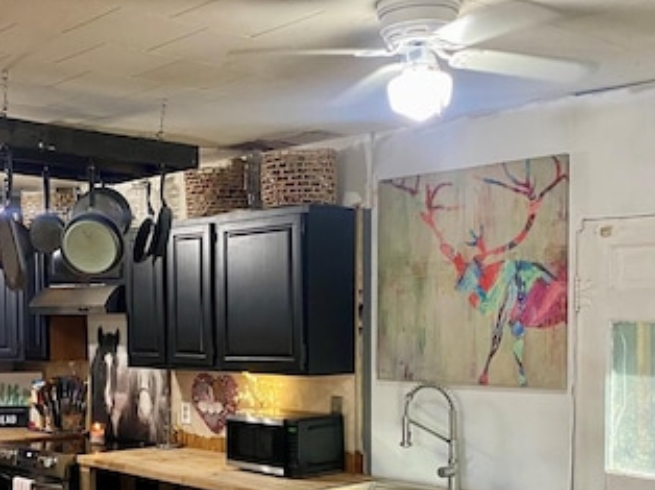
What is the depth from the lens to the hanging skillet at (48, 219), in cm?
364.0
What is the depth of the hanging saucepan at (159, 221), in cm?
372.4
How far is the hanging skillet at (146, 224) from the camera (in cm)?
377.9
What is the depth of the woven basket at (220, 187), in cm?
486.7
